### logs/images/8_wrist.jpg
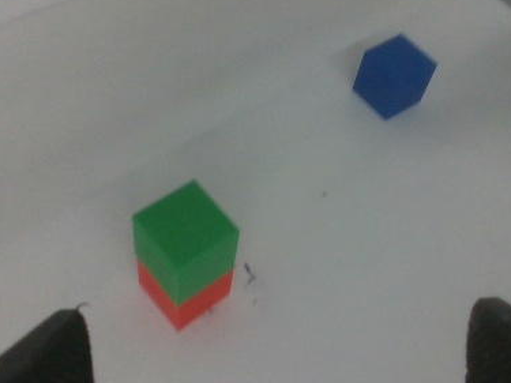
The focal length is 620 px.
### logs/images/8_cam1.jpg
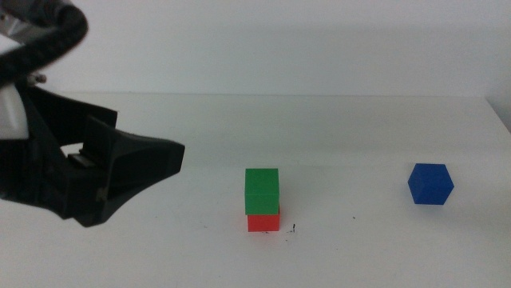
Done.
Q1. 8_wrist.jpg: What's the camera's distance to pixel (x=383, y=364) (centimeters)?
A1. 47.3

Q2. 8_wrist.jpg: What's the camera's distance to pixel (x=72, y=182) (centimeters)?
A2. 54.5

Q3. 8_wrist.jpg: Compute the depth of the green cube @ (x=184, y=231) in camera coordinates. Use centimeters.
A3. 40.2

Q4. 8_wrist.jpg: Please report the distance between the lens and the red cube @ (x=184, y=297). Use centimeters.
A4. 42.7

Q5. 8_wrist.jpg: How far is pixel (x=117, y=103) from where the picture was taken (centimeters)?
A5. 60.6

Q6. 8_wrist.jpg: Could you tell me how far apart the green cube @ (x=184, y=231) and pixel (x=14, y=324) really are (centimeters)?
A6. 16.2

